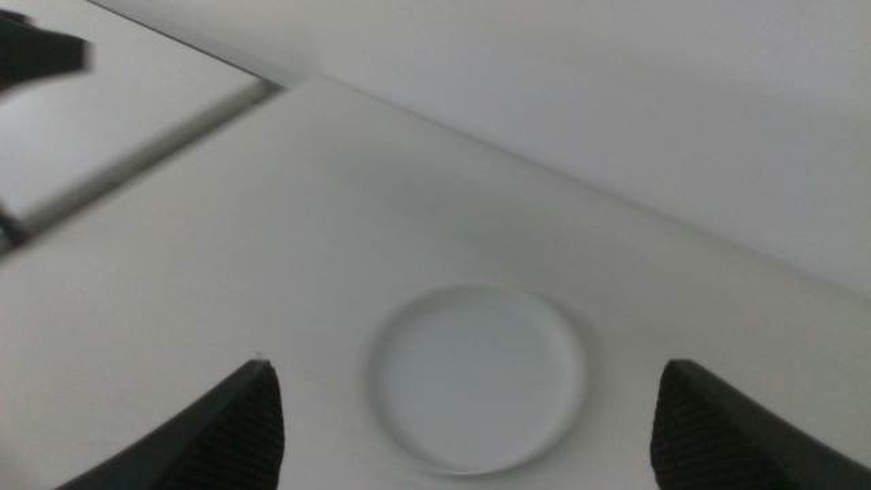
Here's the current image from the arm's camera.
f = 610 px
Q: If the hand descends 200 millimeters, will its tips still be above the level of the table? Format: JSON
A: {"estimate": true}
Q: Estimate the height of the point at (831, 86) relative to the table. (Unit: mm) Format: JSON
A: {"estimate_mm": 205}
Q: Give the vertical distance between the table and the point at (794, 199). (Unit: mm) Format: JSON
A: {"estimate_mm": 89}
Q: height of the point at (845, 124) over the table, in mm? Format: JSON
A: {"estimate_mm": 176}
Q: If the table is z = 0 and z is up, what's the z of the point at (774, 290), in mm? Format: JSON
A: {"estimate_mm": 0}
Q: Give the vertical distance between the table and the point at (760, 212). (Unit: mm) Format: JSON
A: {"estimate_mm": 59}
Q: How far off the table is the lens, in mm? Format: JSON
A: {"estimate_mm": 476}
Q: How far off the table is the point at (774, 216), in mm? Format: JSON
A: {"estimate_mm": 61}
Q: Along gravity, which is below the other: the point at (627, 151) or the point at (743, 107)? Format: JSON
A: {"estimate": "point at (627, 151)"}
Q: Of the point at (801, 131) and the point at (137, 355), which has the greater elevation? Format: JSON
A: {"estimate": "point at (801, 131)"}
